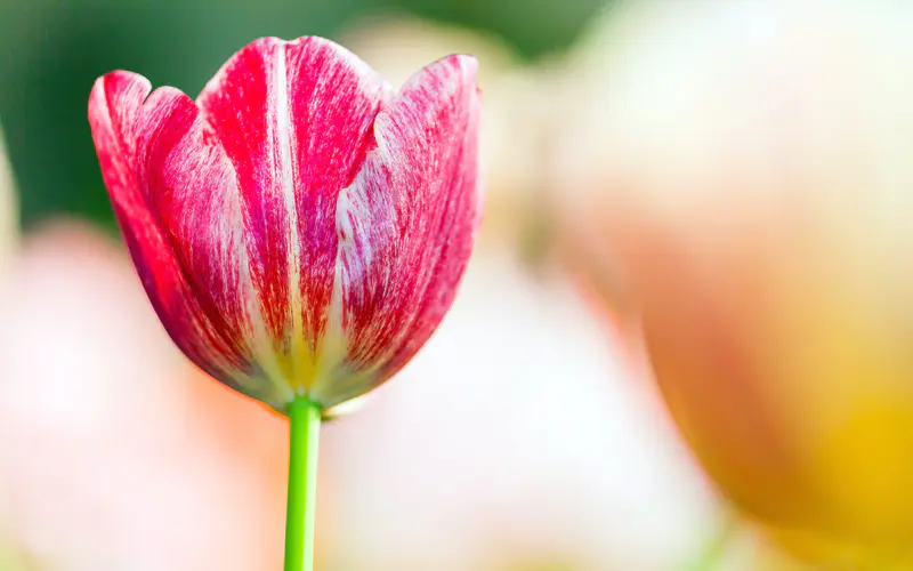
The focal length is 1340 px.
**Question:** What is the distance between the camera and the spot at pixel [317, 103]? Answer in a sentence.
**Answer:** The camera depth at the spot at pixel [317, 103] is 20.6 centimeters.

**Question:** Checking: how far is the outer petal at pixel [293, 175] from my camera right now? Answer in a sentence.
**Answer:** The outer petal at pixel [293, 175] sits 20.5 centimeters from the camera.

**Question:** Estimate how far the outer petal at pixel [293, 175] lies from the spot at pixel [258, 161] in the physical scene. Answer in a sentence.
**Answer:** The estimated distance from the outer petal at pixel [293, 175] to the spot at pixel [258, 161] is 0.6 centimeters.

**Question:** Please tell me the depth of the spot at pixel [219, 315] as seen from the camera. Answer in a sentence.
**Answer:** From where the picture was taken, the spot at pixel [219, 315] is about 20.8 centimeters away.

**Question:** What's the distance from my viewpoint to the spot at pixel [258, 161]? Answer in a sentence.
**Answer:** The distance from the camera to the spot at pixel [258, 161] is 20.5 centimeters.

